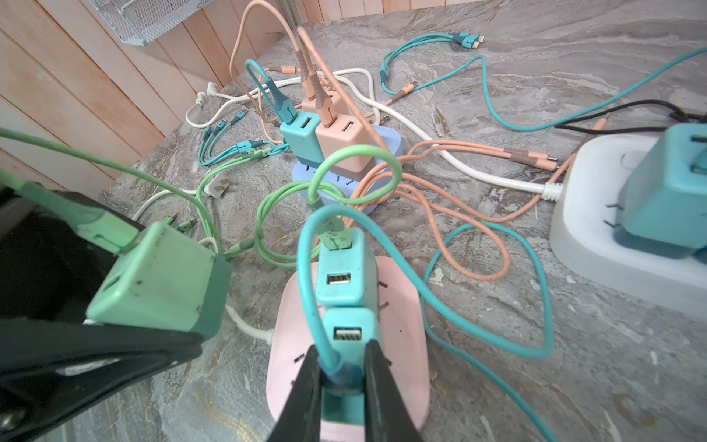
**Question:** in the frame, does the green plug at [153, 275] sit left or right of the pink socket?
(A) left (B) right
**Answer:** A

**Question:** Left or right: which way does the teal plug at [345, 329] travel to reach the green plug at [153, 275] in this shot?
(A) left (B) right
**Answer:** A

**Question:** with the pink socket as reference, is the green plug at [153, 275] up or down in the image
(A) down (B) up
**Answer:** B

